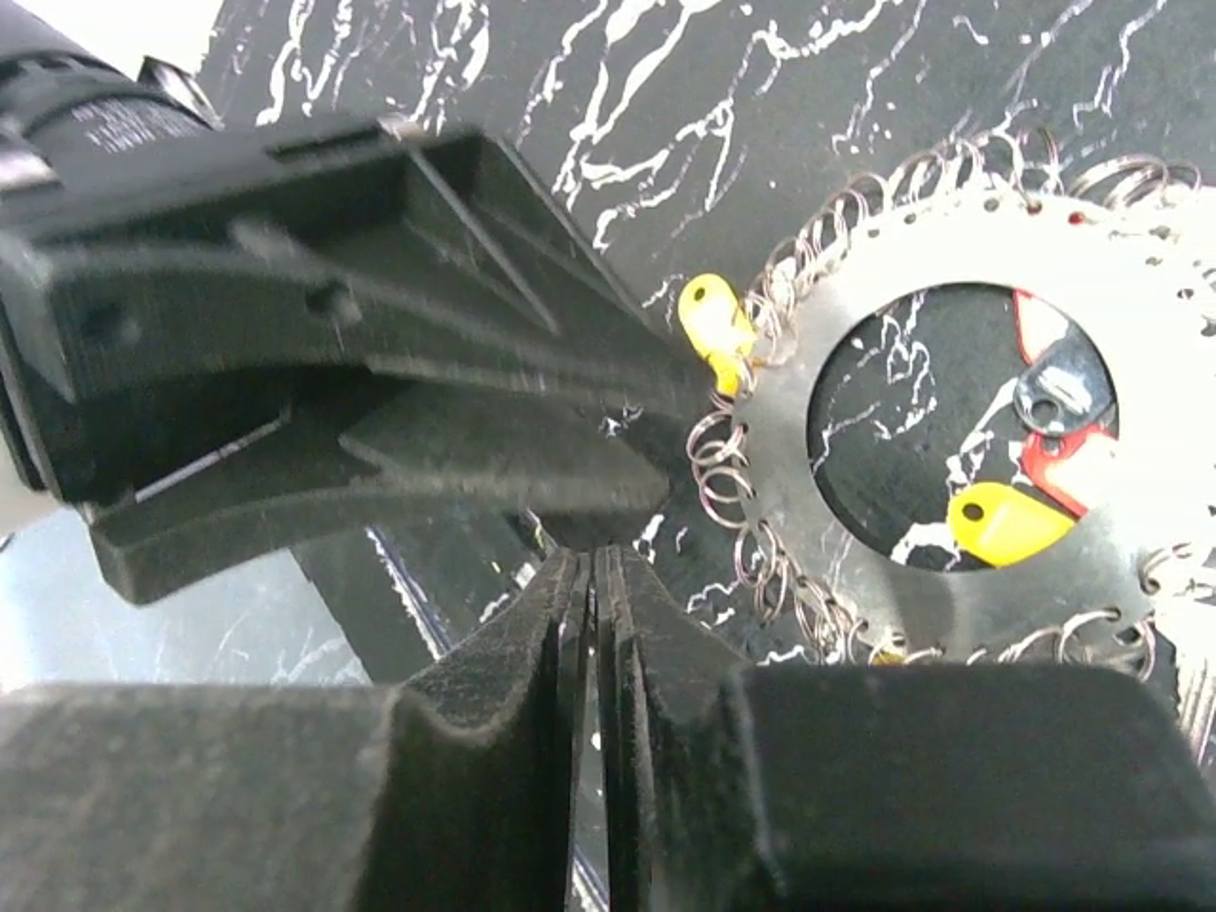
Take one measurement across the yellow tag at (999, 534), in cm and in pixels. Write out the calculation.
True span ≈ 2.2 cm
Opposite edges: (986, 562), (1021, 494)
Apparent span = sqrt((1021 - 986)^2 + (562 - 494)^2) = 76 px
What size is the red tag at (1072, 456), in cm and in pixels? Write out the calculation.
True span ≈ 2.2 cm
Opposite edges: (1046, 493), (1095, 425)
Apparent span = sqrt((1095 - 1046)^2 + (493 - 425)^2) = 84 px
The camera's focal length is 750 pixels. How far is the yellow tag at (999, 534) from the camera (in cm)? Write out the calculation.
Distance from the camera = focal length * true span / apparent span = 750 * 2.2 / 76 = 21.7 cm
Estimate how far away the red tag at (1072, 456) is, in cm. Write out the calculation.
Distance from the camera = focal length * true span / apparent span = 750 * 2.2 / 84 = 19.6 cm
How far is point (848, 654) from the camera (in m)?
0.240
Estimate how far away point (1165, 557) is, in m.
0.194
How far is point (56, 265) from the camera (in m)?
0.101
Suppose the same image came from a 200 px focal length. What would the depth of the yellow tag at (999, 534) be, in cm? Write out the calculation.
Distance from the camera = focal length * true span / apparent span = 200 * 2.2 / 76 = 5.8 cm
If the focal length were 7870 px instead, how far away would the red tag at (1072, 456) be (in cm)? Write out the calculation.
Distance from the camera = focal length * true span / apparent span = 7870 * 2.2 / 84 = 206.1 cm
